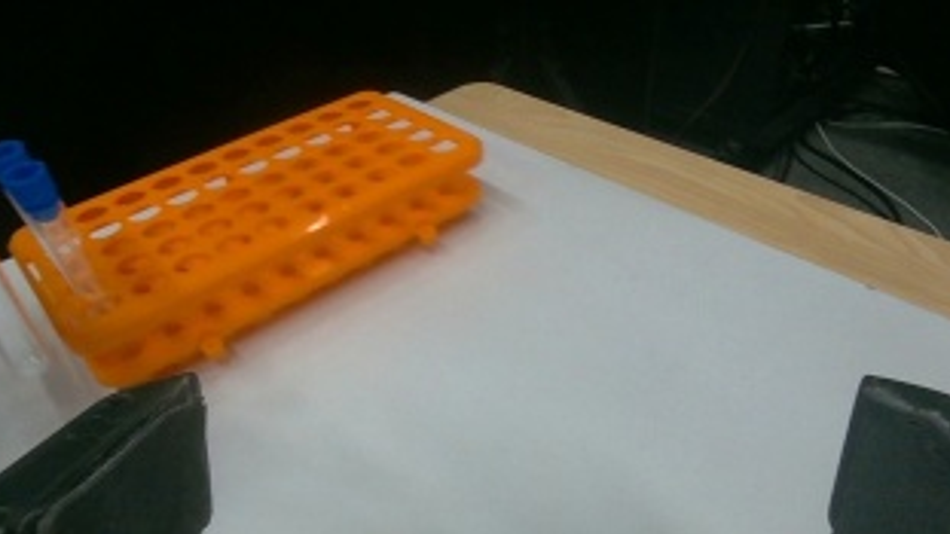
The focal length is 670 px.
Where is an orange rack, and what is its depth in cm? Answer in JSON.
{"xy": [224, 236], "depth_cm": 33.6}
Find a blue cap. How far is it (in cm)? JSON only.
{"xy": [25, 181], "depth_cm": 25.0}
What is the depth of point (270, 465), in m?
0.289
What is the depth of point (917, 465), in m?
0.073
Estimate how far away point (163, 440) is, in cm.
7.5
